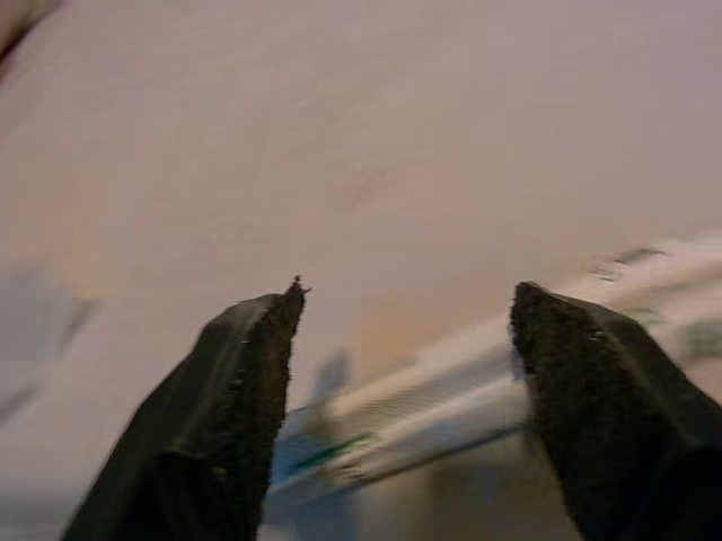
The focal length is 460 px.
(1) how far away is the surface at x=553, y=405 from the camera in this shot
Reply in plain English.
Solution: Somewhere near 8.7 centimetres.
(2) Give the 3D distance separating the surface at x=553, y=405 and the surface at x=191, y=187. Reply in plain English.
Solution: It comes to 19.9 centimetres.
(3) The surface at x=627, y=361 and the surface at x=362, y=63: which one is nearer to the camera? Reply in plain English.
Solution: That's the surface at x=627, y=361.
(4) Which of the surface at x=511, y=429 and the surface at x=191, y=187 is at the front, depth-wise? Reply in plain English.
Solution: Should be the surface at x=511, y=429.
